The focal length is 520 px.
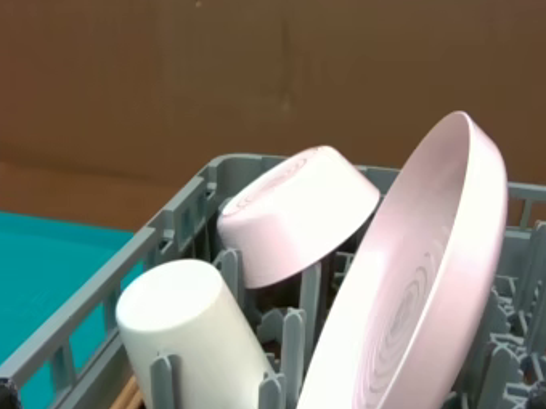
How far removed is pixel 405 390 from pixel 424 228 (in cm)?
13.8

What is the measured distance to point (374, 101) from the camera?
566 mm

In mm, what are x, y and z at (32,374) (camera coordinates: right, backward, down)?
(-105, -224, 74)

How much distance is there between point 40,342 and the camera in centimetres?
23.2

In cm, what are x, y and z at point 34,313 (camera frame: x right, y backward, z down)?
(-19.1, -41.4, 8.8)

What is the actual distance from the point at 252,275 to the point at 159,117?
37.3cm

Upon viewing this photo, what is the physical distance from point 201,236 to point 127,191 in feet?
0.87

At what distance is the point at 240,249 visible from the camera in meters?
0.34

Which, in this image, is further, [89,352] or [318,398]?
[89,352]

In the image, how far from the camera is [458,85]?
53.6cm

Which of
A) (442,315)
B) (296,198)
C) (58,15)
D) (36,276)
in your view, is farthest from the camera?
(58,15)

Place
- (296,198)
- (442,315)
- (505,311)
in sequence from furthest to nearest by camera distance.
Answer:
(505,311) > (296,198) > (442,315)

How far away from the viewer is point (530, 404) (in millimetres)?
93

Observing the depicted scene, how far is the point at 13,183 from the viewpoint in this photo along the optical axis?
2.203 ft

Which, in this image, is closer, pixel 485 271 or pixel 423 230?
pixel 485 271

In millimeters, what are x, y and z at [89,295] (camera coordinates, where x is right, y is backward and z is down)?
(-95, -267, 47)

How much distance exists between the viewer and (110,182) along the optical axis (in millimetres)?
686

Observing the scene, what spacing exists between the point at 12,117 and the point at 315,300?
58.3 centimetres

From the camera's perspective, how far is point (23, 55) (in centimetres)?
67.2

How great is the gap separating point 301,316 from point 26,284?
0.29m

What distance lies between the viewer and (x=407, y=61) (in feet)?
1.77

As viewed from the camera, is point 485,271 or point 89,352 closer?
point 485,271

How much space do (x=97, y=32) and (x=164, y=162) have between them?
17.5 centimetres
